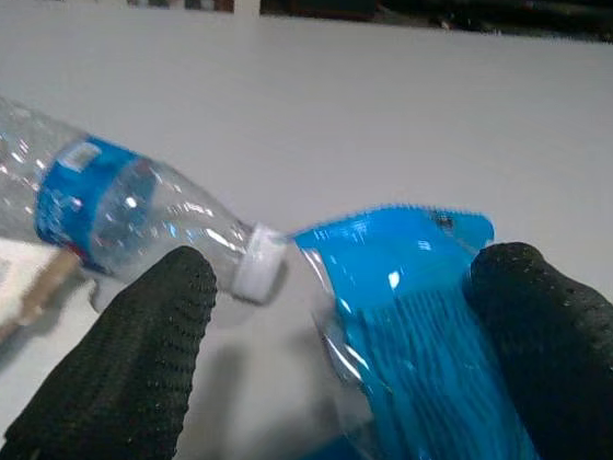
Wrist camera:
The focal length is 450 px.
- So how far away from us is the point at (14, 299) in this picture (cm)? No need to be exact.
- roughly 15 cm
